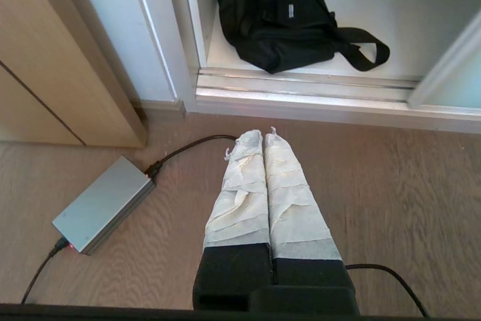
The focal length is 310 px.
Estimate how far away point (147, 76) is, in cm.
68.7
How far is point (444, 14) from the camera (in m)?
0.87
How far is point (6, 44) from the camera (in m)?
0.45
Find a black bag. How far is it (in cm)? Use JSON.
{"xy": [280, 29], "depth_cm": 75.2}
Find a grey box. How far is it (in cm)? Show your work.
Pixel: (85, 223)
Edges: (69, 240), (139, 170)
Size in pixels = sqrt((139 - 69)**2 + (240 - 170)**2) = 99 px
Real size ~ 21.3 cm
Depth = focal length * real size / size in pixels = 310 * 21.3 / 99 = 66.7 cm
